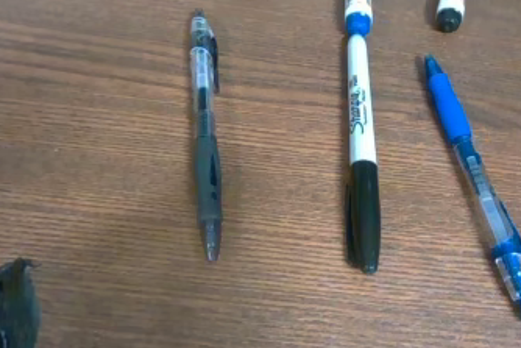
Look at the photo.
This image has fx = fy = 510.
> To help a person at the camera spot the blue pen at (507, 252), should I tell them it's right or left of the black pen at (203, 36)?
right
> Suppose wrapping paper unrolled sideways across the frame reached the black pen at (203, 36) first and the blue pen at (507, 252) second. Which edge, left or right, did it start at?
left
